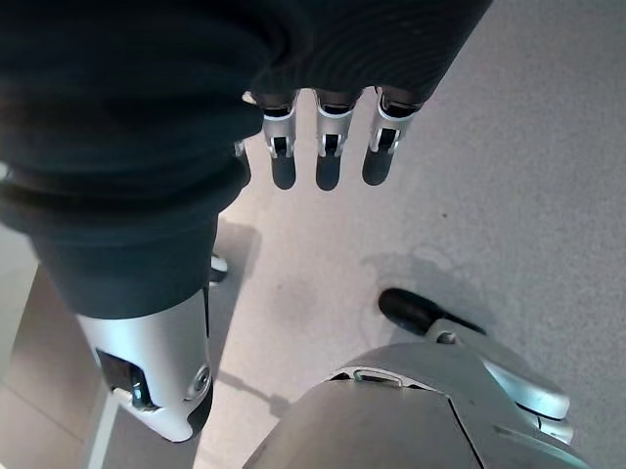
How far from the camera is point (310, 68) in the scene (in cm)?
8.0

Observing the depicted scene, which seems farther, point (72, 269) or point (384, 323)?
point (384, 323)

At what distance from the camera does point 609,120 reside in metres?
0.549

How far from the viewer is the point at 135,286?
75 mm

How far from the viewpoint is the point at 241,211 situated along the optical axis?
791 mm

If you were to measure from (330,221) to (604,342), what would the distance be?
20.50 inches

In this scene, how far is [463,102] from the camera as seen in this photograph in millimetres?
649

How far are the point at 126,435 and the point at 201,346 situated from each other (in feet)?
3.088

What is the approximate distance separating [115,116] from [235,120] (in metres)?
0.023

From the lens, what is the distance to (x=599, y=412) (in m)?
0.486

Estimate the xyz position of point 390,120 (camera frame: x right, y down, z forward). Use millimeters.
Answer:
(43, -59, 144)

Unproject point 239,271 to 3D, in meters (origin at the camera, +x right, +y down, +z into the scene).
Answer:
(-0.147, 0.056, 0.764)

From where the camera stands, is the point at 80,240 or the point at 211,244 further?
the point at 211,244

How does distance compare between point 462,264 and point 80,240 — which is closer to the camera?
point 80,240

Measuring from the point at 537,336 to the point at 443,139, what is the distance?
1.355ft

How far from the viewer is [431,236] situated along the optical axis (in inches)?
24.57

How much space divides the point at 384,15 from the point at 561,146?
0.703 metres

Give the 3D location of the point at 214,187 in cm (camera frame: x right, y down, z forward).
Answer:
(-1.9, -1.4, 6.9)

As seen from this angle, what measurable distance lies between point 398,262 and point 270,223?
311 mm

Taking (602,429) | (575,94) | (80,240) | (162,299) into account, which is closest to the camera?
(80,240)

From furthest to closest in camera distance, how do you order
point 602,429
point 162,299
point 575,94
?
point 575,94 → point 602,429 → point 162,299

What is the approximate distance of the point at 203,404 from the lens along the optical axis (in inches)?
4.66

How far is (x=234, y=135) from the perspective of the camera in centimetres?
6.7
